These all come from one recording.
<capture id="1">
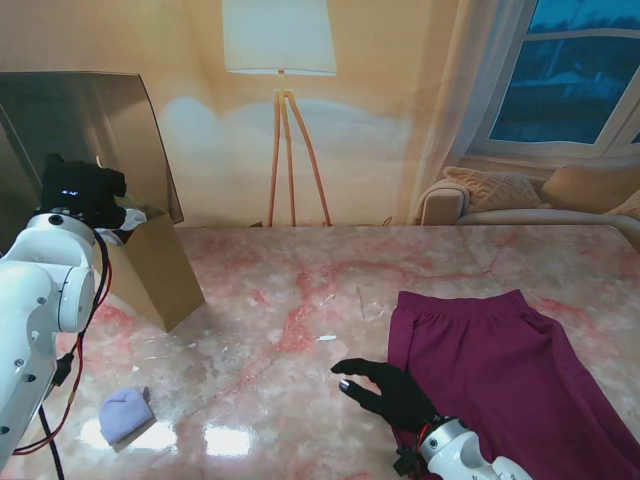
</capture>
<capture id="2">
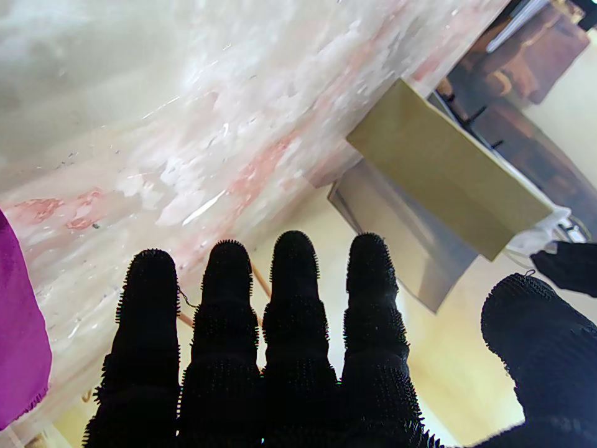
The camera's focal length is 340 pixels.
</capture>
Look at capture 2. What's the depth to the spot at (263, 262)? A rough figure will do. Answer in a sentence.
It's 27 inches away.
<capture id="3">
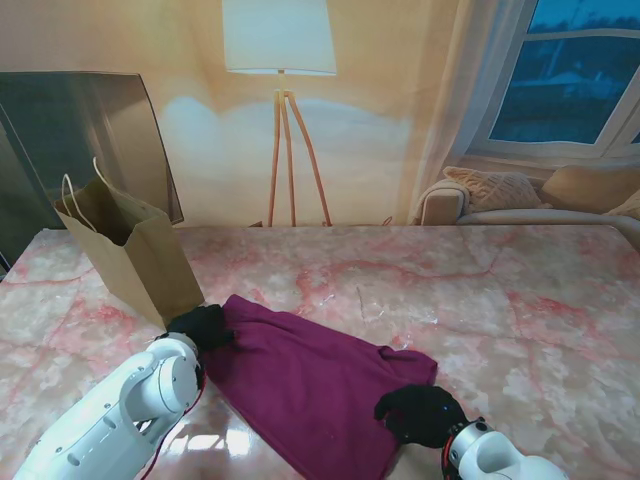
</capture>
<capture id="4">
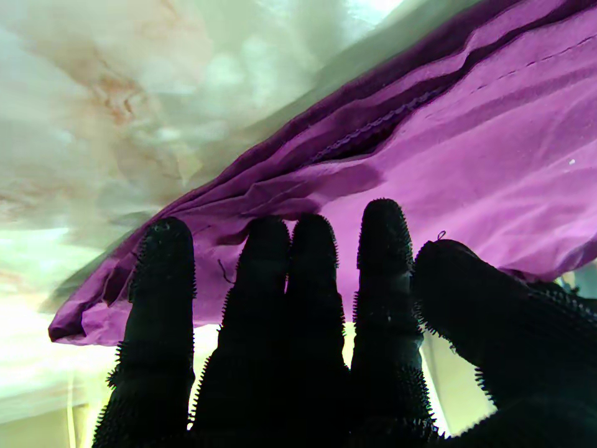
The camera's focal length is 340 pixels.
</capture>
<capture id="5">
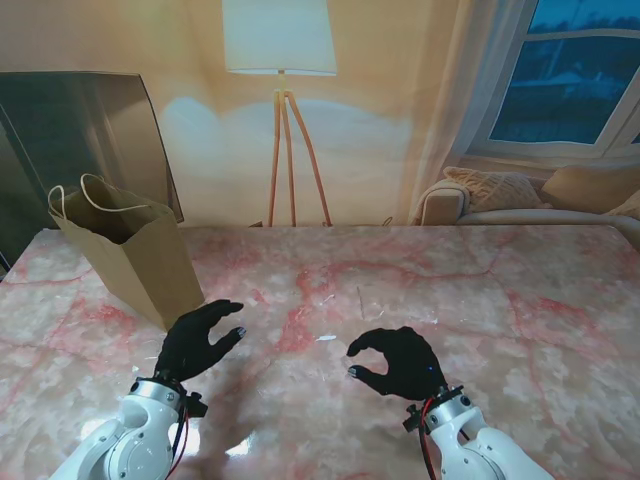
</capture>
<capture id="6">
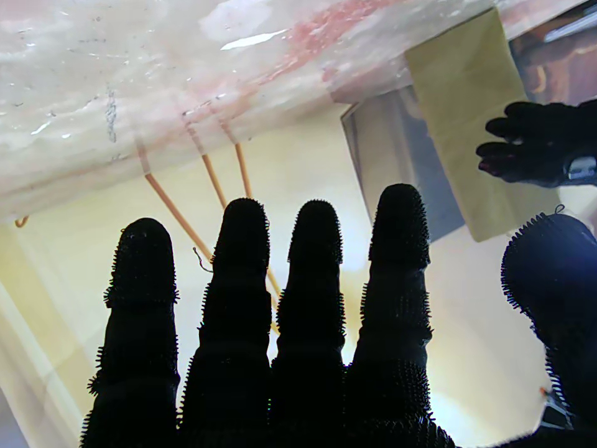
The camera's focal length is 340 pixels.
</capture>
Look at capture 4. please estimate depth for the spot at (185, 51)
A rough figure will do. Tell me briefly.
3 inches from the camera.
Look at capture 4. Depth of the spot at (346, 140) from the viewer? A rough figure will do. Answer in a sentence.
It's 4 inches away.
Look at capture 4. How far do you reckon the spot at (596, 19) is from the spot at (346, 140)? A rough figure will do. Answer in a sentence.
The distance is about 3 inches.
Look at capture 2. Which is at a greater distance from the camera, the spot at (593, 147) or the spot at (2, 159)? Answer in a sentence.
The spot at (593, 147) is further away.
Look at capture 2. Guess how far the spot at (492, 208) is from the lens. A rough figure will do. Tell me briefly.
About 18 inches.
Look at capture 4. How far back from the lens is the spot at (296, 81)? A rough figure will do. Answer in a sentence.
The camera is 3 inches from the spot at (296, 81).
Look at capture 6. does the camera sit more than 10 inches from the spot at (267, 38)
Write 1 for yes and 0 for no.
0
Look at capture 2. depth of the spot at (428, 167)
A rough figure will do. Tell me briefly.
Close to 19 inches.
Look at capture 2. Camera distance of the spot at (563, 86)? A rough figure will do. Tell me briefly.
Depth: 66 inches.
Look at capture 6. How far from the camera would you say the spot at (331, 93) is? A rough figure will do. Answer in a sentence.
I'd estimate 19 inches.
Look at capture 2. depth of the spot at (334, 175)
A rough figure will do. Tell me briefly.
Somewhere near 29 inches.
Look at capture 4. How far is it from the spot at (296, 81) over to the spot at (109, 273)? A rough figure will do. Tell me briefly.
Around 4 inches, point to point.
